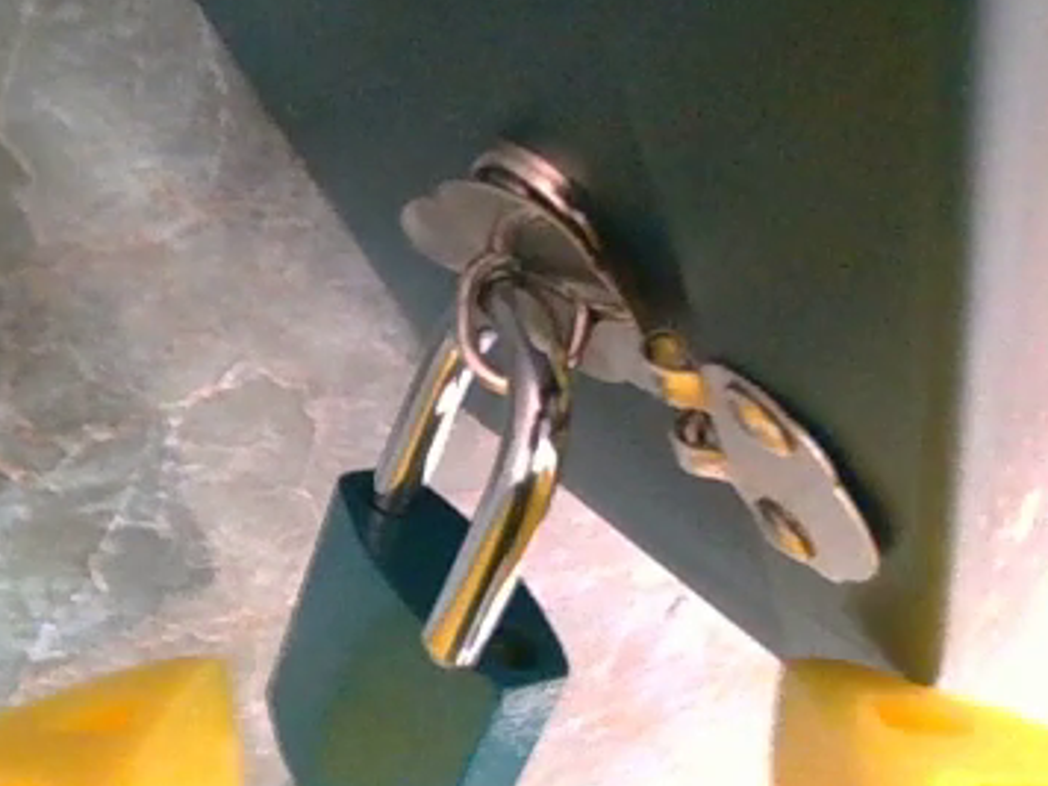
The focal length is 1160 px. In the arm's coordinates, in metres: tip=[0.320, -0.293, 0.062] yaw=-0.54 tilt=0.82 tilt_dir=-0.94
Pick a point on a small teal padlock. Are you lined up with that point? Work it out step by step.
Small teal padlock: at (410, 707)
Where the gripper would land if lowered vertically: (169, 393)
Offset right in the image ≈ -0.006 m, ignoring height (the point only appears right of the landing spot because of the viewpoint)
Offset up in the image ≈ 0.004 m
Image right, in the arm's axes = (cos(yaw), sin(yaw)) = (cos(-0.54), sin(-0.54)) = (0.858, -0.514)
Image up, in the arm's axes = (-sin(yaw), cos(yaw)) = (0.514, 0.858)
Move = offset right × image right + offset up × image up = -0.006 × (0.858, -0.514) + 0.004 × (0.514, 0.858) = (-0.003, 0.007) m
Goal = tip + move = (0.320, -0.293) + (-0.003, 0.007) = (0.317, -0.286) m
Length of the move = √((-0.003)² + 0.007²) = 0.008 m
Lined up (within 0.02 m)? 0.008 < 0.02, so yes
